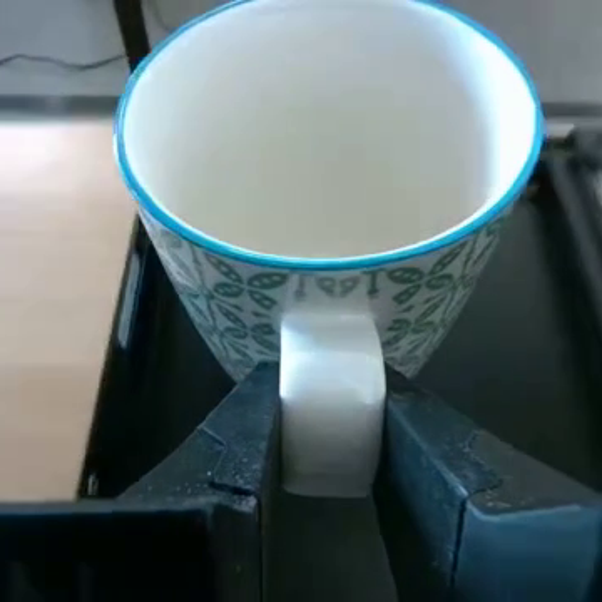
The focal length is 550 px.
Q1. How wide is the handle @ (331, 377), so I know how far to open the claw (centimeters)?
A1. 1.7

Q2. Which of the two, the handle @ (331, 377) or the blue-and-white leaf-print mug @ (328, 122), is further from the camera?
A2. blue-and-white leaf-print mug

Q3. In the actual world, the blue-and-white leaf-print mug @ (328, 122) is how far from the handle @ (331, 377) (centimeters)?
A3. 8.6

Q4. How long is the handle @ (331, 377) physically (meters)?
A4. 0.033

